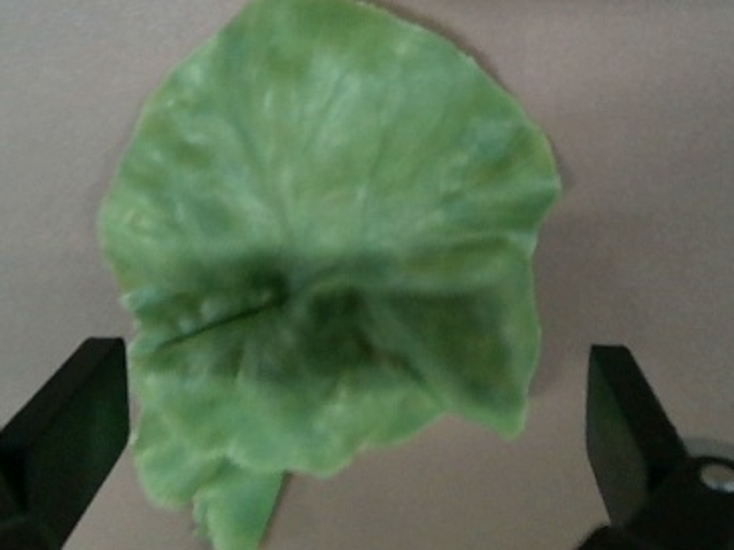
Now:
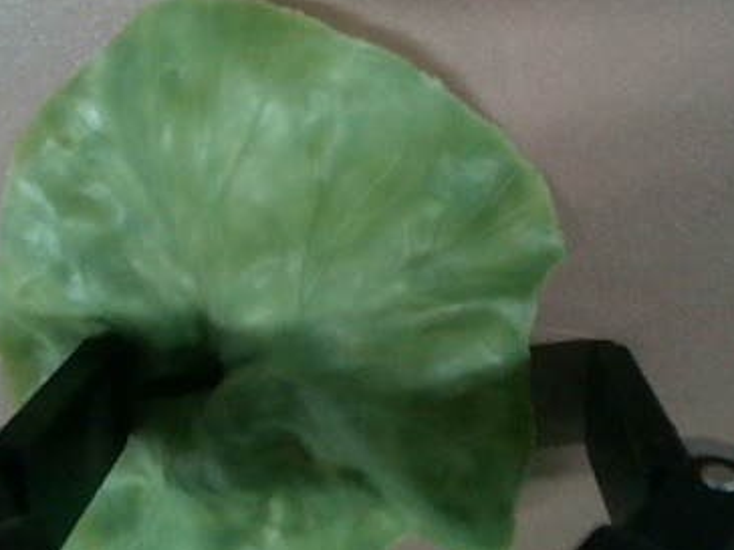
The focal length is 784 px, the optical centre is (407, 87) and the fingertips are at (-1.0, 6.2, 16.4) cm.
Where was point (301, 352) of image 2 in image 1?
[363, 263]
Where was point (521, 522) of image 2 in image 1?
[530, 403]
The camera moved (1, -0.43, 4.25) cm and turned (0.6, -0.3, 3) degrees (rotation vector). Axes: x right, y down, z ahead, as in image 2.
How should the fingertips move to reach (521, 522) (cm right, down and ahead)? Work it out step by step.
In image 1: (530, 403)
Lens distortion: small
Corrected for the turn = (530, 403) rotated by (-0.6, 0.3, -3) degrees = (551, 406)
Shift in y = 406 - 522 = -116 px
Pixels from centre = 406 - 87 = 319 px
Depth = (focal length * move down - pixels from centre * move ahead) / shift = (784 * (-0.43) - 319 * 4.25) / (-116) = (-337.12 - 1355.75) / (-116) = -1692.87 / (-116) = 14.6 cm
Right of the camera = (x - centre x) * depth / focal length = (521 - 407) * 14.6 / 784 = 2.1 cm
Down from the camera = (y - centre y) * depth / focal length = (522 - 87) * 14.6 / 784 = 8.1 cm
Offset = (right, down, depth) - fingertips = (2.1, 8.1, 14.6) - (-1.0, 6.2, 16.4) = (3.1, 1.9, -1.8) cm
Between the fingers? no
